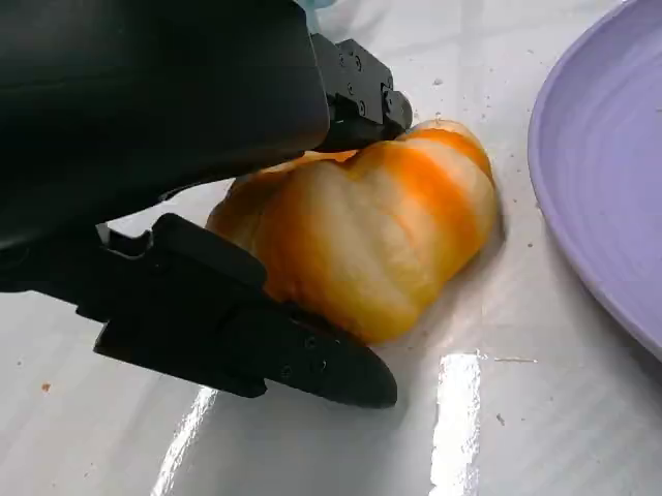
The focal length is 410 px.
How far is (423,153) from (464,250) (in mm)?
32

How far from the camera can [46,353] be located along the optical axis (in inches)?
7.58

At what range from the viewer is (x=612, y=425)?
98mm

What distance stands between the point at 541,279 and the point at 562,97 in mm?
64

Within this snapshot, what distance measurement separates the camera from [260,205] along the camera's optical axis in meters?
0.12

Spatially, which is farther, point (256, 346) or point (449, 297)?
point (449, 297)

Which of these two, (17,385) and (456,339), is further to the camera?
(17,385)

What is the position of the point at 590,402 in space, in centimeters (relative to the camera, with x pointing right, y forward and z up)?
(6.4, 10.2, -3.9)

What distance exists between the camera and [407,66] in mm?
227

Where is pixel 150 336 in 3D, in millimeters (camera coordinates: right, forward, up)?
(-38, 84, -18)

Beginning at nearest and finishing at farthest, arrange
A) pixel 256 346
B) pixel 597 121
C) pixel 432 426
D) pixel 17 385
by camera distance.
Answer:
pixel 256 346, pixel 432 426, pixel 597 121, pixel 17 385

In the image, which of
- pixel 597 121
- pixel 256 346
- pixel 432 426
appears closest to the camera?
pixel 256 346

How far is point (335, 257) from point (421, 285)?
2.7 centimetres

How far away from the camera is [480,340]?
12.2 cm

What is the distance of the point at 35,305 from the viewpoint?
22.1 centimetres

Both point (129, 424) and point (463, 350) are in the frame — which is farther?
point (129, 424)

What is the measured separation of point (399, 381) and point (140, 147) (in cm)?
9.7

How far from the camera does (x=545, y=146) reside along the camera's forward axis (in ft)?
0.43

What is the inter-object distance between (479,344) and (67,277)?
0.349 ft

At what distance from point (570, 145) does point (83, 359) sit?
0.21m

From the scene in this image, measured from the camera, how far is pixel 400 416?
0.386 ft

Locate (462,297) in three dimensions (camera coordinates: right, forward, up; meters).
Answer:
(0.041, 0.133, -0.016)

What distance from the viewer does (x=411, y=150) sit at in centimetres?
12.2
